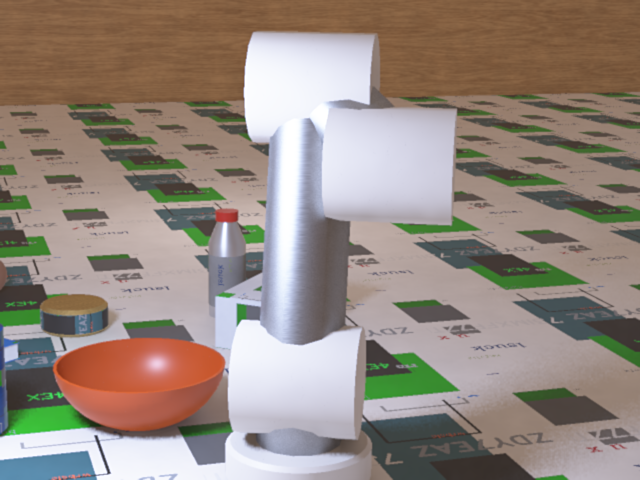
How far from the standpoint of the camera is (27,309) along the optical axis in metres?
1.639

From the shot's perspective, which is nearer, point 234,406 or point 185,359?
point 234,406

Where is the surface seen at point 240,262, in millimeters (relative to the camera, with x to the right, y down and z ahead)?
(-104, 29, 1600)

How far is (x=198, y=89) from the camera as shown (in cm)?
399.2

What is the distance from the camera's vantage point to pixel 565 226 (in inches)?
86.59

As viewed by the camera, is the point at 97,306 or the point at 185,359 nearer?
the point at 185,359

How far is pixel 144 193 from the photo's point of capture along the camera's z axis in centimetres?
244.7

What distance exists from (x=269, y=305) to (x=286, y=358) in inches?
2.05

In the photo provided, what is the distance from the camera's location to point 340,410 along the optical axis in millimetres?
1056

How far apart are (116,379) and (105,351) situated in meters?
0.033

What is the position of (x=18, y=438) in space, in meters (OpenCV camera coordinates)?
(-0.297, 0.195, 1.203)

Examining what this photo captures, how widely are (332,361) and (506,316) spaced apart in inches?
24.72

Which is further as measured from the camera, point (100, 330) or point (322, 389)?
point (100, 330)

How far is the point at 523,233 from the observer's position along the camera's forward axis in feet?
7.015

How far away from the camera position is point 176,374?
1319 millimetres

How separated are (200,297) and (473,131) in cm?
183.0

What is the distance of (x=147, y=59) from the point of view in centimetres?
392.1

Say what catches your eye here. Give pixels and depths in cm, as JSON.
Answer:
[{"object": "bowl", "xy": [139, 375], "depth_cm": 132.3}, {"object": "can", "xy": [74, 315], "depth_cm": 151.1}]
